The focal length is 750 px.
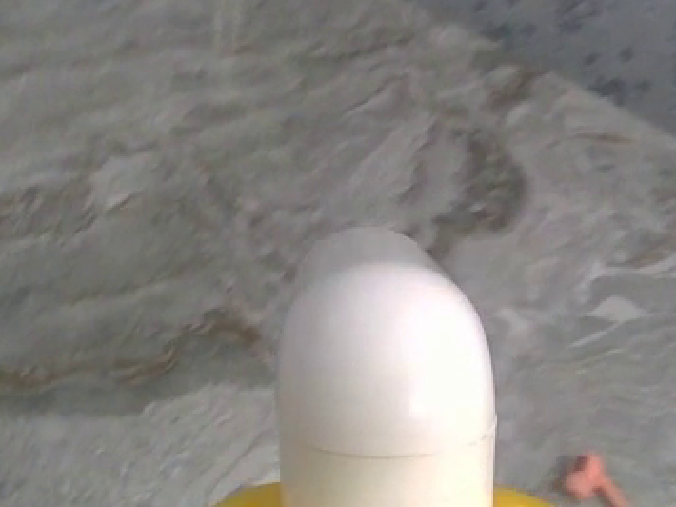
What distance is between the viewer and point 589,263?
45.3cm

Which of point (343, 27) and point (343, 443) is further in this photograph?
point (343, 27)

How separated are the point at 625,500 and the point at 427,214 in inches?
7.78

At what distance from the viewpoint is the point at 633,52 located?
0.642 meters

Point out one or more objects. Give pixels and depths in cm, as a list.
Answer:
- white charging case (383, 466): 6.4 cm

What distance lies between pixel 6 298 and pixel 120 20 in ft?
0.883

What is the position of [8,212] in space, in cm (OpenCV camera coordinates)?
(-16.9, -2.1, 39.2)

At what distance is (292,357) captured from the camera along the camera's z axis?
2.77 inches

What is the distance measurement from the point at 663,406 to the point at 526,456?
92 mm

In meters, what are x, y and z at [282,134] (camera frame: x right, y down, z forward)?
(-0.035, -0.077, 0.485)

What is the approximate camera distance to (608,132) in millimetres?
569

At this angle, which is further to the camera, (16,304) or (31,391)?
(16,304)

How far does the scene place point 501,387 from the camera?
37.2 cm

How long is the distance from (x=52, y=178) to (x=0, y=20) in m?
0.169

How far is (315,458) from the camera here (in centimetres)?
6.7

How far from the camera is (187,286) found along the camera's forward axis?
0.380m

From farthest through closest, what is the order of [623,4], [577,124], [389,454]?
1. [623,4]
2. [577,124]
3. [389,454]

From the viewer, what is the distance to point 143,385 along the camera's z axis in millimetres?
335
